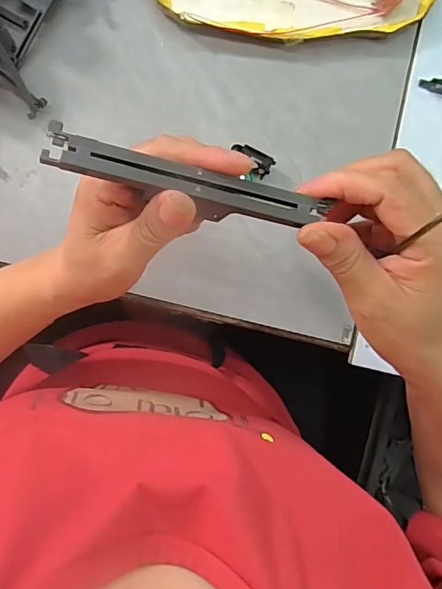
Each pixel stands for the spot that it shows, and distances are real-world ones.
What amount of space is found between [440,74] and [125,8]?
0.272m

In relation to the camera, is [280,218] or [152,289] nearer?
[280,218]

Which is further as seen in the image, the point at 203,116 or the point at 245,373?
the point at 245,373

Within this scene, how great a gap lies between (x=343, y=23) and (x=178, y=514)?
38.2cm

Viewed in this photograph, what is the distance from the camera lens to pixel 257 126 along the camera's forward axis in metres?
0.376

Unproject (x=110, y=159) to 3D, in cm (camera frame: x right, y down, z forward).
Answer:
(-4.9, -6.0, 19.1)

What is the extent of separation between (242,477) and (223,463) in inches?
0.42

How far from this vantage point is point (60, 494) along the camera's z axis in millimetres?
228

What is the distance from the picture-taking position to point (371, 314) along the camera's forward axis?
24.0 centimetres

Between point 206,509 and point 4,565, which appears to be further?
point 206,509

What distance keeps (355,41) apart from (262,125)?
0.112m

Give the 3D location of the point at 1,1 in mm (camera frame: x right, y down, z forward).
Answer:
(-187, -250, 341)

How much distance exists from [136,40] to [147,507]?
0.344 meters

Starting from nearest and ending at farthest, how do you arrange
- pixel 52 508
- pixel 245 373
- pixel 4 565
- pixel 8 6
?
1. pixel 4 565
2. pixel 52 508
3. pixel 8 6
4. pixel 245 373

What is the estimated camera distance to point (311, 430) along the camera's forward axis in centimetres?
58.7

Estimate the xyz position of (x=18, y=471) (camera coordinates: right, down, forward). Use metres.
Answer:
(-0.105, 0.090, 0.237)

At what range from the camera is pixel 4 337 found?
0.953 ft

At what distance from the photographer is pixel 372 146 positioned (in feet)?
1.274

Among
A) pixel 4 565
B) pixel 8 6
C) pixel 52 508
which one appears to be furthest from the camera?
pixel 8 6

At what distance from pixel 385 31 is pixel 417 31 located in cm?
2.9

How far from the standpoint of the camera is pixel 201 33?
364 mm

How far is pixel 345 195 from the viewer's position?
0.717 feet

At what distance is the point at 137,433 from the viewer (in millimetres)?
266
